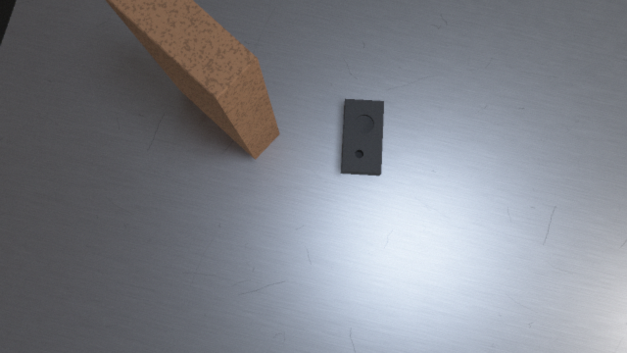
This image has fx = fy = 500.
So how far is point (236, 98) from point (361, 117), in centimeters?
17.6
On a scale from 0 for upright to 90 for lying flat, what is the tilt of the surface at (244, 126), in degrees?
0
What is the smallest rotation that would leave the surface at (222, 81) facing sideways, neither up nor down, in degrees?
89
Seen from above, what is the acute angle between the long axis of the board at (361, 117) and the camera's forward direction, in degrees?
4
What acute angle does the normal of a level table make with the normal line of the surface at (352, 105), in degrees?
0
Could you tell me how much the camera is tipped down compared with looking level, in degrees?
81
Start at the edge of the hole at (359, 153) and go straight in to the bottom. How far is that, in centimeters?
1.0
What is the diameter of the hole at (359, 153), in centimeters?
0.8
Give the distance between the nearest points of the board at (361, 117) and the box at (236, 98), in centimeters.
5.7
